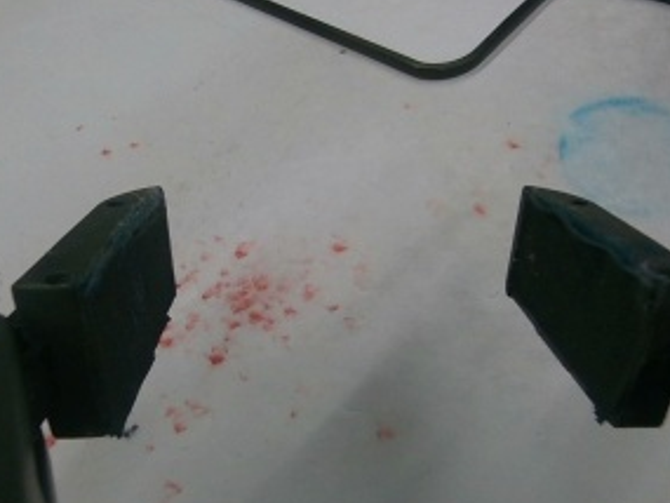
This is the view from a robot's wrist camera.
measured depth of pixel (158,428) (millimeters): 141
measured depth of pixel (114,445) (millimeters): 140
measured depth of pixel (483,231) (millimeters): 159
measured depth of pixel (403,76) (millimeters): 201
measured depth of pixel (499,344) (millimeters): 140
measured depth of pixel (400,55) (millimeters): 203
